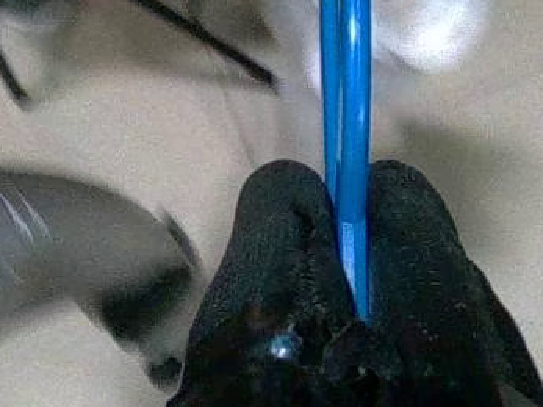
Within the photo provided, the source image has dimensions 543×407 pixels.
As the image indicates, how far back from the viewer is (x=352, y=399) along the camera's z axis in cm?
6.4

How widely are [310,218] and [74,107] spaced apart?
104.8cm

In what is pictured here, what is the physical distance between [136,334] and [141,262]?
0.066 meters

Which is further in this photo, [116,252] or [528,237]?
[528,237]

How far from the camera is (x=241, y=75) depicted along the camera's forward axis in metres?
1.009

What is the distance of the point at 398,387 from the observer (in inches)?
2.55

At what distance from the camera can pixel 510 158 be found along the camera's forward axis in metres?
0.874

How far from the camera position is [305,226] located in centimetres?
7.6

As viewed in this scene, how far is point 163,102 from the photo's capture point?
102.3 centimetres

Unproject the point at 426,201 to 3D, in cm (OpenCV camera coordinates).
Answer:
(2.1, 0.0, 8.7)

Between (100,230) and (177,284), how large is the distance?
0.385ft

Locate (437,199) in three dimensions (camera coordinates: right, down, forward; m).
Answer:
(0.024, -0.001, 0.091)

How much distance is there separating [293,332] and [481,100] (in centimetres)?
90.9

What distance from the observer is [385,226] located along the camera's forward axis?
0.081 meters

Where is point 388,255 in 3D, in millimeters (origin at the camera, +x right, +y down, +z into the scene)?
(14, 6, 76)

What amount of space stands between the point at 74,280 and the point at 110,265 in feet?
0.119

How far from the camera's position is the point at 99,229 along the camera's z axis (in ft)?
1.372

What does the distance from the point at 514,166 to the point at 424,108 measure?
0.152m

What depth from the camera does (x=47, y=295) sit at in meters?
0.379
